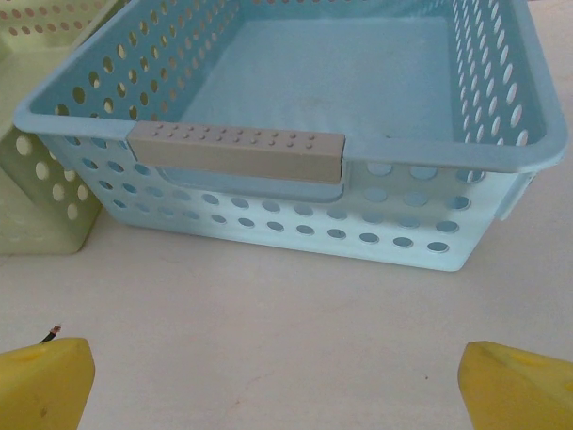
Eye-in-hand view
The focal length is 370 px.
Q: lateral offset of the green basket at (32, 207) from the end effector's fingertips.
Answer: Left: 117 millimeters.
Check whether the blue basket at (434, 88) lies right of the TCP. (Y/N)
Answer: Y.
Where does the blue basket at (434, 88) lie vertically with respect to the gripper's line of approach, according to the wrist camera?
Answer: Up: 42 millimeters.
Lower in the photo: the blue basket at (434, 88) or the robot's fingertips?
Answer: The robot's fingertips.
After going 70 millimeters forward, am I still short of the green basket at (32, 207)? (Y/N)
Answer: Y.
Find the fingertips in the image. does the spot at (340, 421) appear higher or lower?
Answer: Lower.
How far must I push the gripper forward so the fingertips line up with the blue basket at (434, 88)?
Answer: 208 millimeters.
